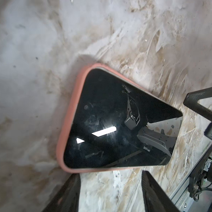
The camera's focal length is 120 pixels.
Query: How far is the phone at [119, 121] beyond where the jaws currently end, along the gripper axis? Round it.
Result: About 1 inch.
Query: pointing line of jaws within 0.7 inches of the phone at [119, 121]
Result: No.
